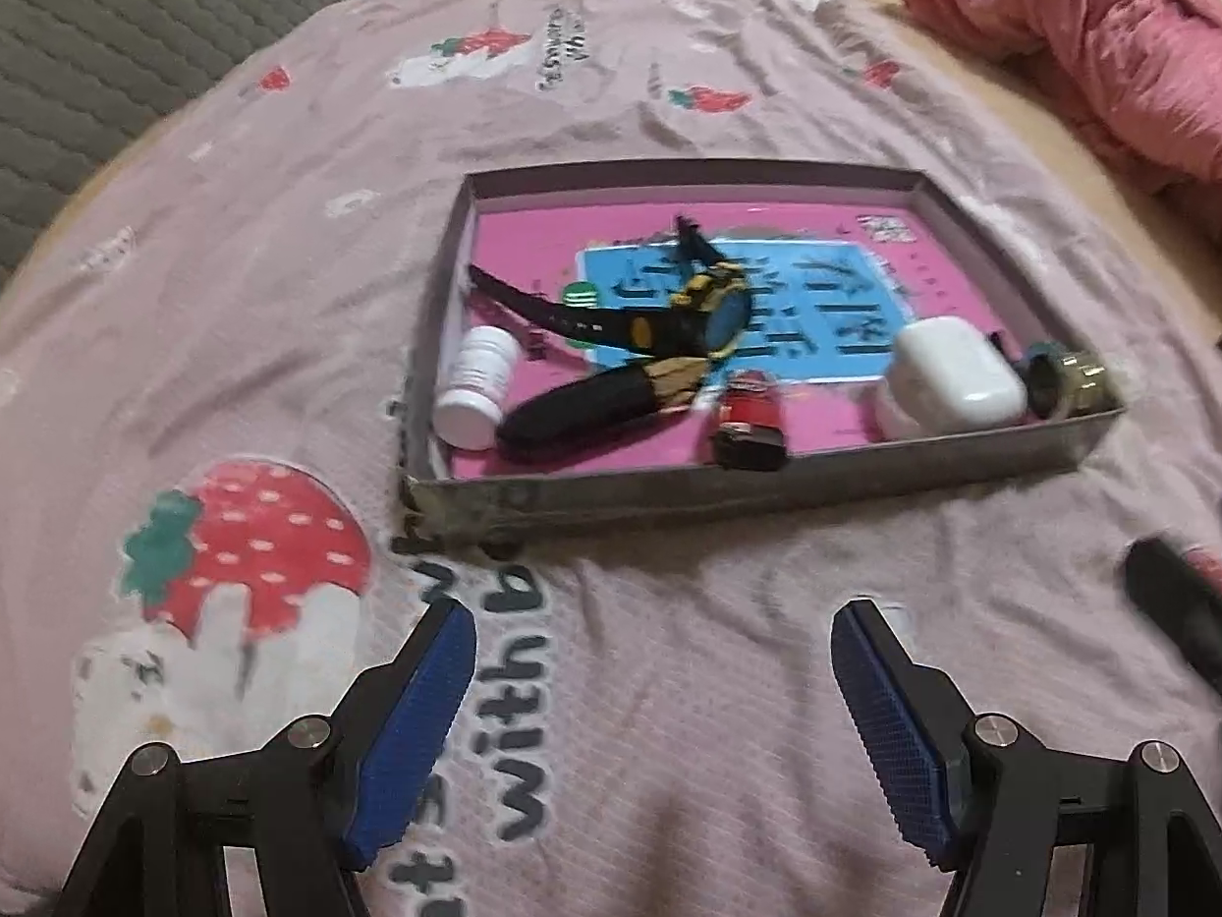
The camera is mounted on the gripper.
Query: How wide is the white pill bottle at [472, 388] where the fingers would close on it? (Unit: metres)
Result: 0.023 m.
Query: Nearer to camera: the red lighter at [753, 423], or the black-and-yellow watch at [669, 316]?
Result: The red lighter.
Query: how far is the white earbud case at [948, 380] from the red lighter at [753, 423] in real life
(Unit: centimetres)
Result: 8.7 cm.
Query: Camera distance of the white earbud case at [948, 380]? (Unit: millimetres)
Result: 216 mm.
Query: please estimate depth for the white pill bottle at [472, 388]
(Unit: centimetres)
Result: 21.6 cm.
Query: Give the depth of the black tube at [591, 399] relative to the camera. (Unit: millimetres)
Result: 222 mm.
